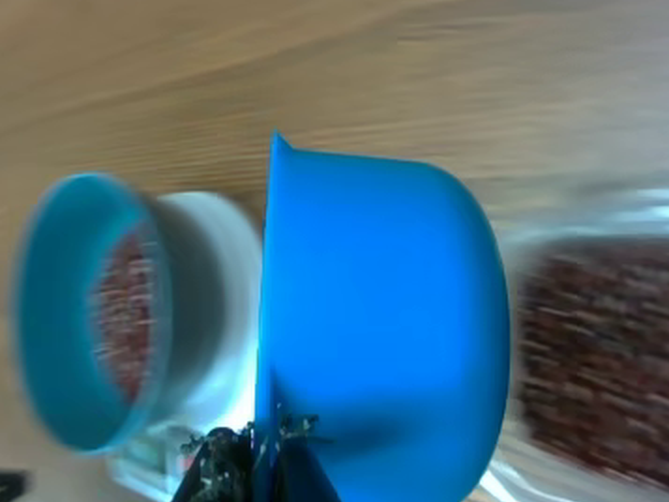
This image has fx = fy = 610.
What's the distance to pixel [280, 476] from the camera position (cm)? about 7.7 centimeters
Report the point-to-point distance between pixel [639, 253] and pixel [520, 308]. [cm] about 5.1 centimeters
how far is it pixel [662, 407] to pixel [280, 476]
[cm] about 20.6 centimeters
